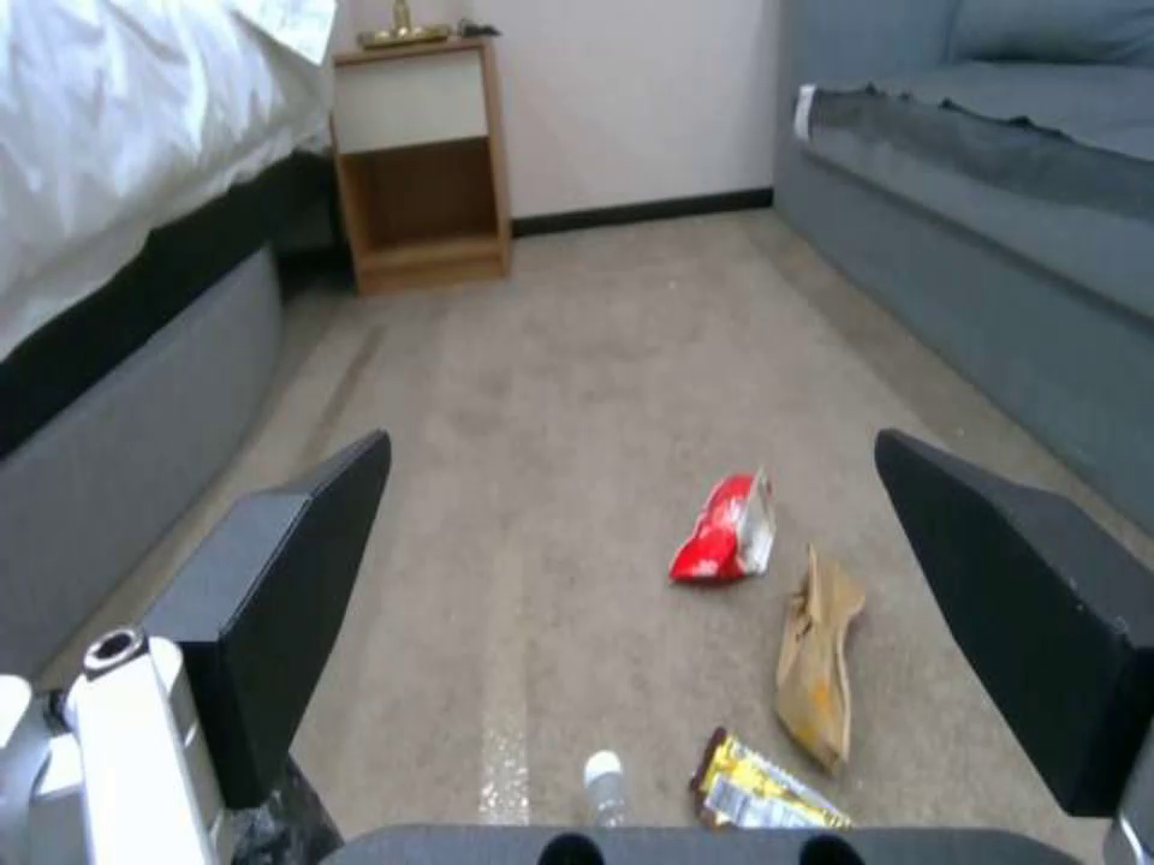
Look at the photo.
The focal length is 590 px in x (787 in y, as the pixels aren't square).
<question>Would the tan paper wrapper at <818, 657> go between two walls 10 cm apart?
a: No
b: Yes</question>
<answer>b</answer>
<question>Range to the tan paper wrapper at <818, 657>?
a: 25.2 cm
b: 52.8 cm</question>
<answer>b</answer>
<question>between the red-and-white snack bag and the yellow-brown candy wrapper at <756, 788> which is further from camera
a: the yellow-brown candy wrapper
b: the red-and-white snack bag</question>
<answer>b</answer>
